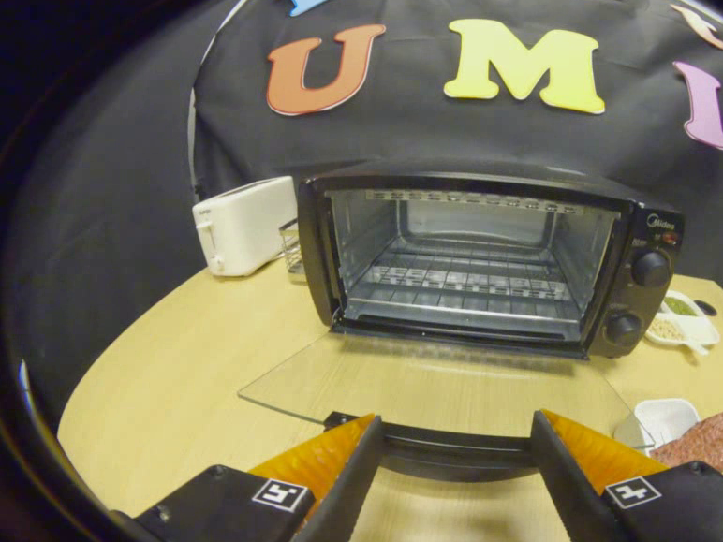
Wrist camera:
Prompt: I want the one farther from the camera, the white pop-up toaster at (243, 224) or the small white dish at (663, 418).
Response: white pop-up toaster

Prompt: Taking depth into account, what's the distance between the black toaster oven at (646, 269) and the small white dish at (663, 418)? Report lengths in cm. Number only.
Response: 15.5

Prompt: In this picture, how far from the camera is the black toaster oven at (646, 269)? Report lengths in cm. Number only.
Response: 16.2

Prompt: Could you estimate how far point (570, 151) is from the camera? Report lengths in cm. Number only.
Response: 47.5

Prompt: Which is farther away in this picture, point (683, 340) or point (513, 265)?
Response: point (513, 265)

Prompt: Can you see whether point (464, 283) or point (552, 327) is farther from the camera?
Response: point (464, 283)

